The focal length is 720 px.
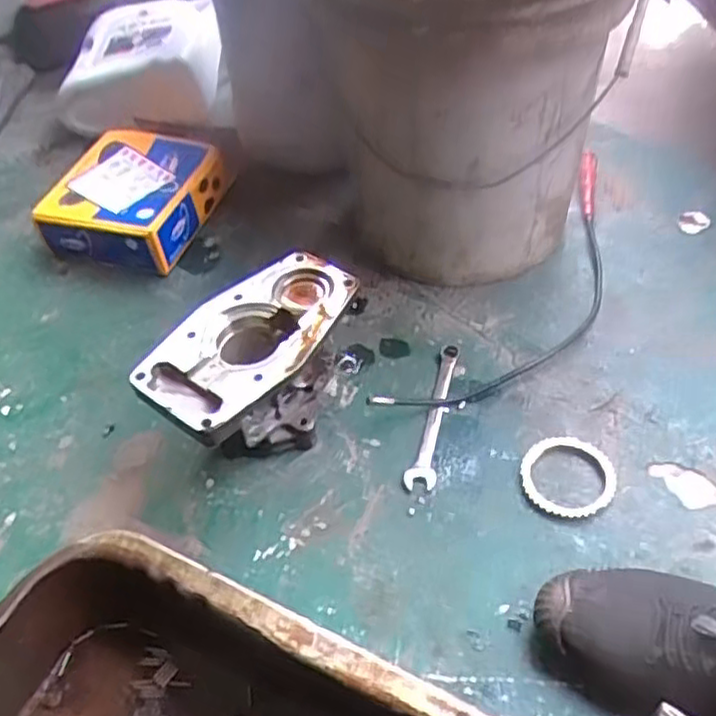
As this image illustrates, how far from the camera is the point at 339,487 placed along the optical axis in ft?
2.07

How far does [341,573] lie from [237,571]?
0.09 metres

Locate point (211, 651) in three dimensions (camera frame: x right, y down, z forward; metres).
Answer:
(-0.101, 0.202, 0.496)

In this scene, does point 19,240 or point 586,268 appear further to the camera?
point 19,240

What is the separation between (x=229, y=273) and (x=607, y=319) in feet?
1.36

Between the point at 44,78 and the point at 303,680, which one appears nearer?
the point at 303,680

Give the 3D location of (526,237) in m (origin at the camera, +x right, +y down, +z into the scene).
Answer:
(0.174, -0.125, 0.745)

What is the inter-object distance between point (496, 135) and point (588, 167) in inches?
10.94

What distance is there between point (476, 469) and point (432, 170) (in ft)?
0.90

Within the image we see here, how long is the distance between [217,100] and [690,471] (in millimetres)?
750

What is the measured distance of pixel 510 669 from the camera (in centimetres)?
53.0

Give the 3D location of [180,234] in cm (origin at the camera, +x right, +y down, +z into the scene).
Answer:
(-20.0, -13.9, 81.1)

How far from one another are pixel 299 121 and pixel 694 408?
510 millimetres

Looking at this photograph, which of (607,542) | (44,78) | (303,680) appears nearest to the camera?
(303,680)

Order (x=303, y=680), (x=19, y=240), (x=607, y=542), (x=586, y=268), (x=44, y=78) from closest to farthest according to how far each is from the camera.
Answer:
(x=303, y=680) < (x=607, y=542) < (x=586, y=268) < (x=19, y=240) < (x=44, y=78)

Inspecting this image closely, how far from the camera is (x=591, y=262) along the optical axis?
777mm

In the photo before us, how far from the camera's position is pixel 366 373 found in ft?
2.33

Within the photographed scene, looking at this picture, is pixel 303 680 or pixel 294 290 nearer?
pixel 303 680

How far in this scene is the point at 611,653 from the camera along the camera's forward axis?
492 millimetres

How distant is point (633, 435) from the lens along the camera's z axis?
2.144ft

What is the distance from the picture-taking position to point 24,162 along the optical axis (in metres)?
0.96

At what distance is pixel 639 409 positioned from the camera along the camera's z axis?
0.67 m

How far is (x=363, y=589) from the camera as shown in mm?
577
